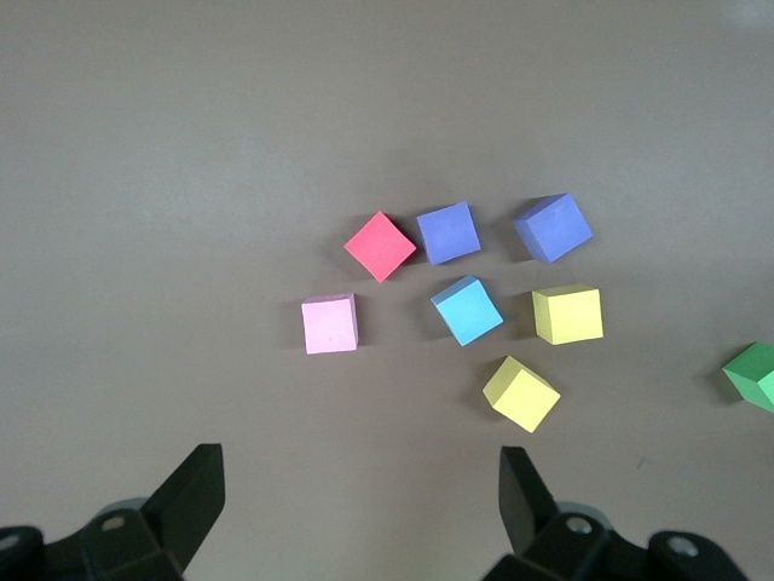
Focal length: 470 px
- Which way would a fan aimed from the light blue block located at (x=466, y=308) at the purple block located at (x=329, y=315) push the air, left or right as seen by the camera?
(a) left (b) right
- a
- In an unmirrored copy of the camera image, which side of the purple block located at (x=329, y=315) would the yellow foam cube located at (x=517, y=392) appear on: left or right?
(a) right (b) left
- a
